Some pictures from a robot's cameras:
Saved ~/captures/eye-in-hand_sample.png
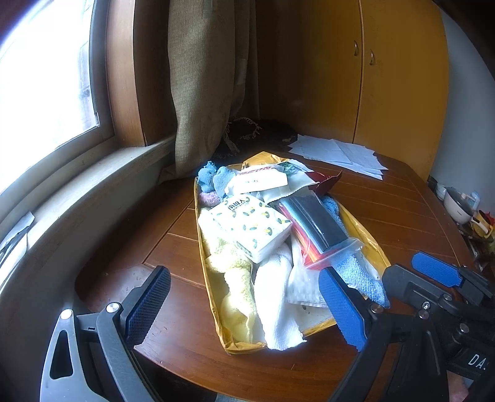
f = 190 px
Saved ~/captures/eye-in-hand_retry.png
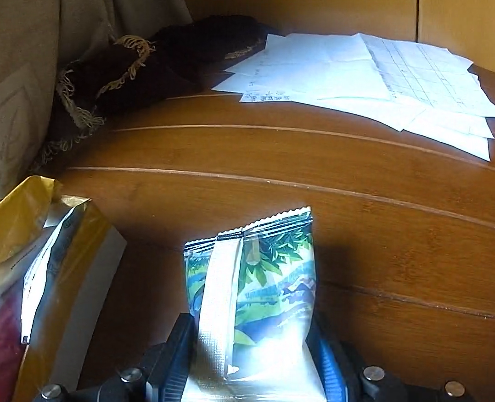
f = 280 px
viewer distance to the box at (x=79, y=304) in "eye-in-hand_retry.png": 12.5 centimetres
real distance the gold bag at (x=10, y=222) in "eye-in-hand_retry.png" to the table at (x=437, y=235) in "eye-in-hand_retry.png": 25.4 centimetres
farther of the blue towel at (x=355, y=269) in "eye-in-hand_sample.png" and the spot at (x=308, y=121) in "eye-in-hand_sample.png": The spot at (x=308, y=121) in "eye-in-hand_sample.png"
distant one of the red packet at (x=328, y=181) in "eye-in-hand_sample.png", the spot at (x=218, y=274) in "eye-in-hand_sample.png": The red packet at (x=328, y=181) in "eye-in-hand_sample.png"
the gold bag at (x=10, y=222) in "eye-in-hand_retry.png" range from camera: 12.5 centimetres
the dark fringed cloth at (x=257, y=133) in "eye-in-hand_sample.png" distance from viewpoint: 52.7 centimetres
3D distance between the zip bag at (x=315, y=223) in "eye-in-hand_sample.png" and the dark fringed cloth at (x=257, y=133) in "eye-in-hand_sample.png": 43.7 centimetres
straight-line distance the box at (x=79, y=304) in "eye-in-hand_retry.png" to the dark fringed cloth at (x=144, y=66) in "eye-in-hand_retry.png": 31.0 centimetres
